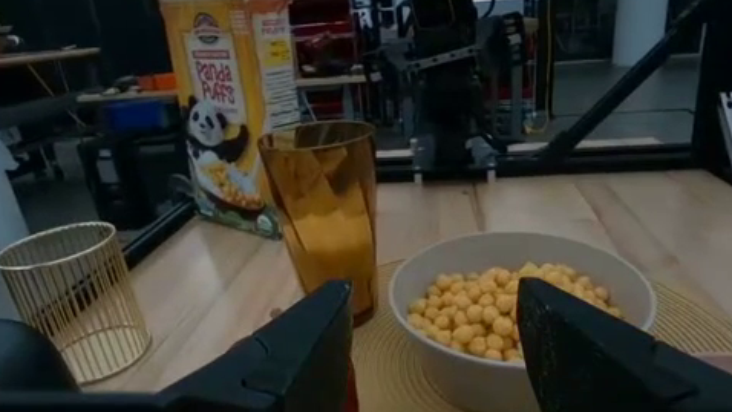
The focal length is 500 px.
* **distance camera to the point at <486, 134>:** 2.4 ft.
* **how much farther the point at <40, 201> is than the point at <359, 169>:** 10.4 ft.
* **farther one between the point at <366, 26> and the point at <512, 282>:** The point at <366, 26>.
* **closest to lens, the point at <114, 19> or the point at <97, 143>:** The point at <97, 143>.
